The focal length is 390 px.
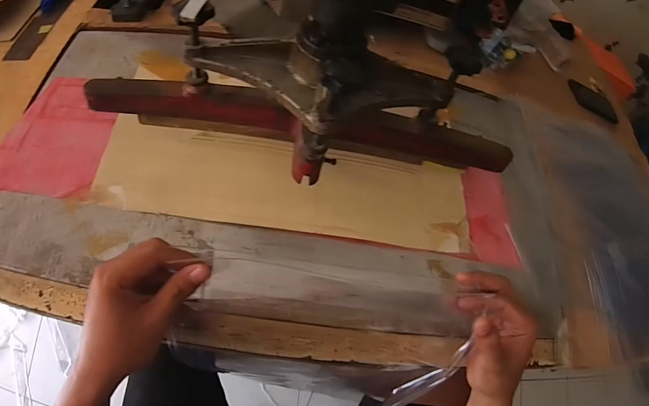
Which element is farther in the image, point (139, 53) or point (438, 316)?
point (139, 53)

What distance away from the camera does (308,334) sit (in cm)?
36.8

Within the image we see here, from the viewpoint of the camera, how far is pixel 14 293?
0.306m

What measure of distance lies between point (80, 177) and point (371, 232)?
1.112 feet

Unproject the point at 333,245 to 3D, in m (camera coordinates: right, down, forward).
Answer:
(0.009, 0.045, 0.418)

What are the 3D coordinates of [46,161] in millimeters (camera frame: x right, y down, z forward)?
(-332, -57, 386)

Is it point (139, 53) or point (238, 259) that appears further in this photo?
point (139, 53)

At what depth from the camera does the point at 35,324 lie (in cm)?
99.1

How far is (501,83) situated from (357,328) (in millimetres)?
531

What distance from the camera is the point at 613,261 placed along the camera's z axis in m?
0.502

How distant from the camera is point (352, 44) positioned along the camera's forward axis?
0.987 feet

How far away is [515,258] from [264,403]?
0.941m

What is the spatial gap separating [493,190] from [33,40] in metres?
0.749

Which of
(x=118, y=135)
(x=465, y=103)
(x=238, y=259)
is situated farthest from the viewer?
(x=465, y=103)

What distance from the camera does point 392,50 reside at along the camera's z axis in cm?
61.2

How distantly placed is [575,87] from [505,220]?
51.4 centimetres

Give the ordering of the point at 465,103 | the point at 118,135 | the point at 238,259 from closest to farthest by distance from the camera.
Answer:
1. the point at 238,259
2. the point at 118,135
3. the point at 465,103

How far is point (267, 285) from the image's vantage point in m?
0.380

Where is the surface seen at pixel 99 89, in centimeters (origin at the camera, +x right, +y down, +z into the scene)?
(-23.2, -12.4, 35.1)

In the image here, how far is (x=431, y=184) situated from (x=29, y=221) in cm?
48.3

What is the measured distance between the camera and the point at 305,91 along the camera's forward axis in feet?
1.075

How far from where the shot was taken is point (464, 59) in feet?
1.058
